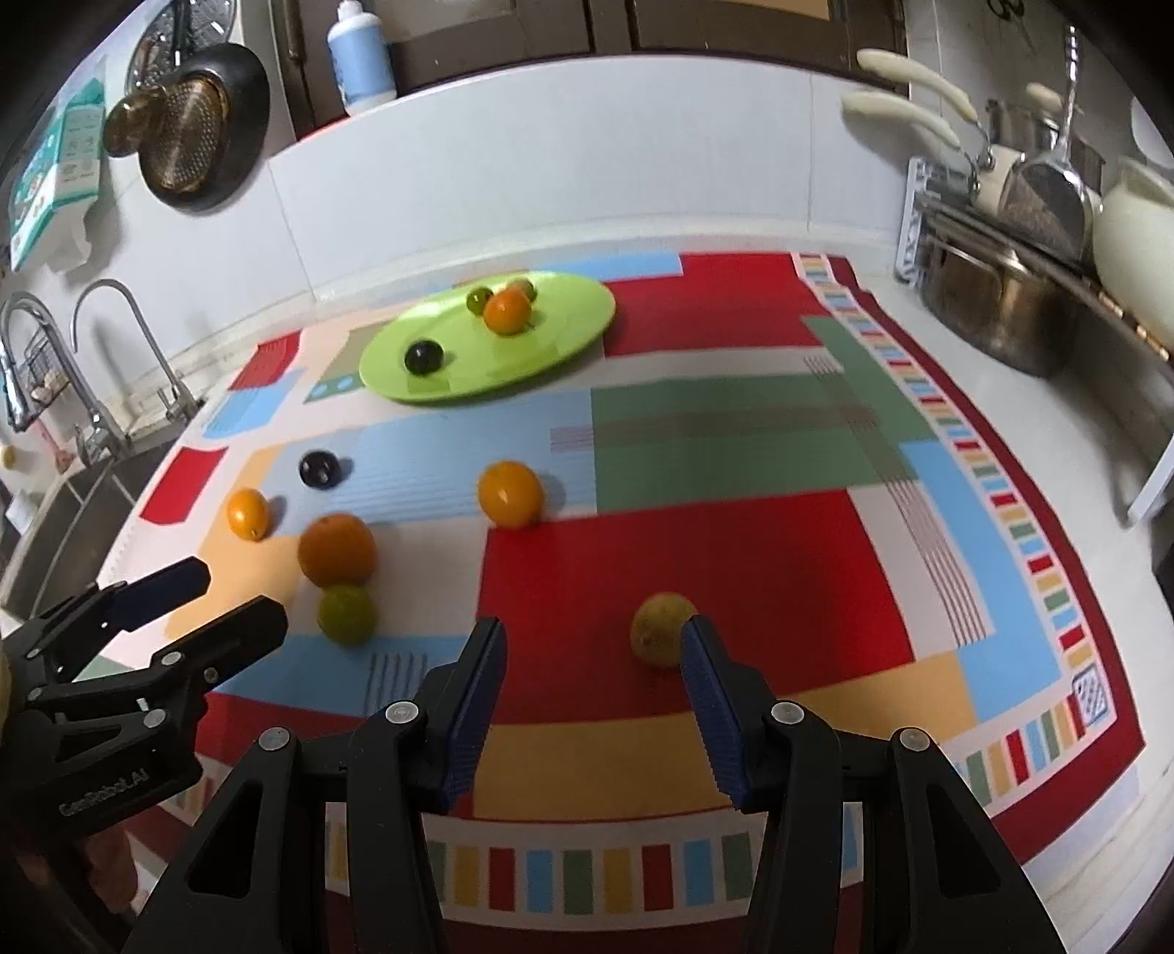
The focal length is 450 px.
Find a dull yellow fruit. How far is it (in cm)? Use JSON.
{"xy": [662, 614], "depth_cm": 15.5}
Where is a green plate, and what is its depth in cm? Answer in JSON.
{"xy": [572, 306], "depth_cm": 36.0}
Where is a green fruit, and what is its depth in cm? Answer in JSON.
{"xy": [348, 614], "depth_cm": 17.3}
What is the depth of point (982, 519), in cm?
18.6
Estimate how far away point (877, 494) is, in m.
0.208
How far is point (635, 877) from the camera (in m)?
0.113
